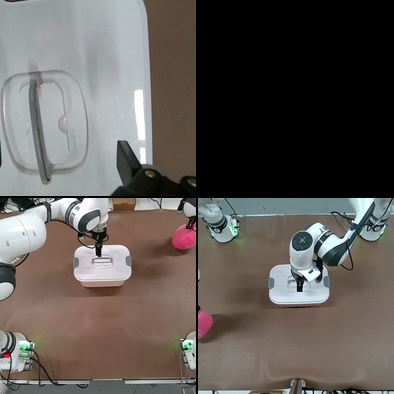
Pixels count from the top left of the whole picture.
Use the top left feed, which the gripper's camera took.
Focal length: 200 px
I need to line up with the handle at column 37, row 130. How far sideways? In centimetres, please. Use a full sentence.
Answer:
Taken left-right from the claw, the handle at column 37, row 130 is located 2.7 centimetres left.
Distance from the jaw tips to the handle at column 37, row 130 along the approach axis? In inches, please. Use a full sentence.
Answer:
Measured along the approach axis, the fingertips are short of the handle at column 37, row 130 by 2.0 inches.
